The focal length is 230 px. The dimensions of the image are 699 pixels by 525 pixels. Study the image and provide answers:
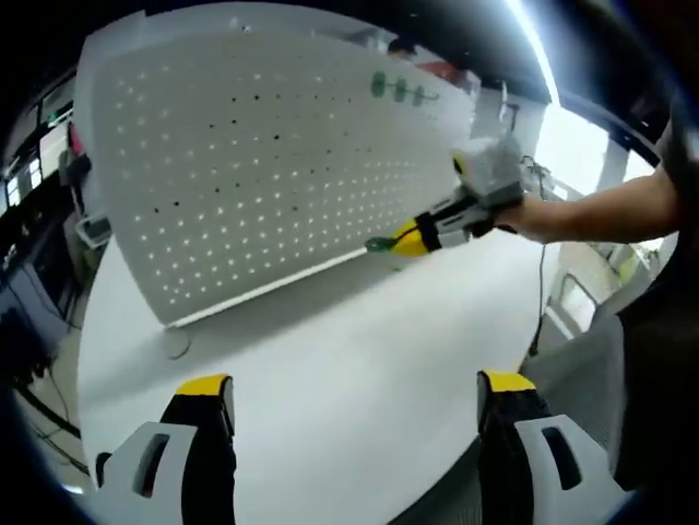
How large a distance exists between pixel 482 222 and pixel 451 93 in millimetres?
366

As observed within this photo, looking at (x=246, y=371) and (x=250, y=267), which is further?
(x=250, y=267)

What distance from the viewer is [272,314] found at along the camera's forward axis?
1.058 feet

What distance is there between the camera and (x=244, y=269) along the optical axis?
0.309m

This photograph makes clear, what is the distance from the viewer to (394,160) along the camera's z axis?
379mm

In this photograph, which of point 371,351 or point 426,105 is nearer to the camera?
point 371,351

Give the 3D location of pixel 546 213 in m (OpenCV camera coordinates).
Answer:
(0.217, -0.060, 0.187)

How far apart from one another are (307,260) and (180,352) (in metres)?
0.252

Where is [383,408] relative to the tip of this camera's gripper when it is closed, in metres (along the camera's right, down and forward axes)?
(0.038, 0.111, 0.105)

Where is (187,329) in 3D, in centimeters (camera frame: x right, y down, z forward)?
(-24.6, 9.3, 27.3)

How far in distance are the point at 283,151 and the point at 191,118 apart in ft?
0.405

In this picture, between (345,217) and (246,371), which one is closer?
(246,371)

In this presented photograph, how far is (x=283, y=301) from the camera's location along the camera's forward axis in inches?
13.61

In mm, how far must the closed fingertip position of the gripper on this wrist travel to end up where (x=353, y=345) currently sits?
182

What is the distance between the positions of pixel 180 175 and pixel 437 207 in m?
0.306

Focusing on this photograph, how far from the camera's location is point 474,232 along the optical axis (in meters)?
0.230

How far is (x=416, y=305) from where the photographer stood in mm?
365

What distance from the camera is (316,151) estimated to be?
28.0 cm

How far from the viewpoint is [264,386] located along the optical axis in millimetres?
235

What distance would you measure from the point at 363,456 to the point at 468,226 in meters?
0.270

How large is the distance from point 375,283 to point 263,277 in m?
0.186

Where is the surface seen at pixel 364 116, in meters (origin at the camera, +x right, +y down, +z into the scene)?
(0.017, -0.221, 0.288)

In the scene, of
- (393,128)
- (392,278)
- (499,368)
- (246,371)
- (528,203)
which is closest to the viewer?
(528,203)

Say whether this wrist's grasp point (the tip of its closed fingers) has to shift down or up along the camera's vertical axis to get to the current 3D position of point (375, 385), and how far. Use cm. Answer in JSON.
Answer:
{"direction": "down", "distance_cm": 9.2}

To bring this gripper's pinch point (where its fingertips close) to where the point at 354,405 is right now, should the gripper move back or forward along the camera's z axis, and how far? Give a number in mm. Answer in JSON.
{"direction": "forward", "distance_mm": 107}

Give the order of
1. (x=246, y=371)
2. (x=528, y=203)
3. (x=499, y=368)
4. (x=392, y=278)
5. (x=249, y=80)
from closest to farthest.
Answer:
(x=249, y=80) → (x=528, y=203) → (x=246, y=371) → (x=499, y=368) → (x=392, y=278)

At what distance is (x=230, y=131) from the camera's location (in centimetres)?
19.5
